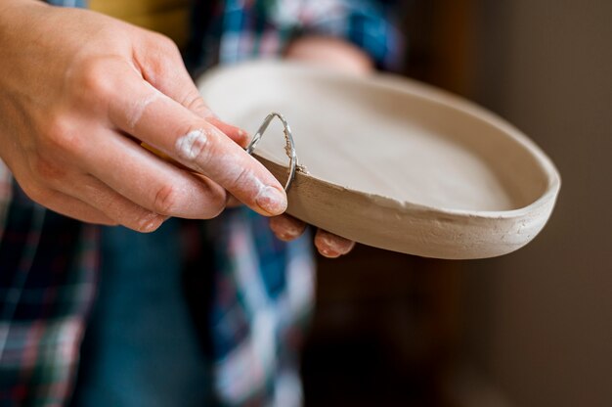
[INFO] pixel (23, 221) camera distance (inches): 20.7
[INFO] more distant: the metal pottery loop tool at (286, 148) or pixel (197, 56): pixel (197, 56)
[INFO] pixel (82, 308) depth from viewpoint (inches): 21.8
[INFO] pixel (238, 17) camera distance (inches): 22.9
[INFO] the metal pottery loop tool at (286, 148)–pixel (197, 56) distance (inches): 8.8
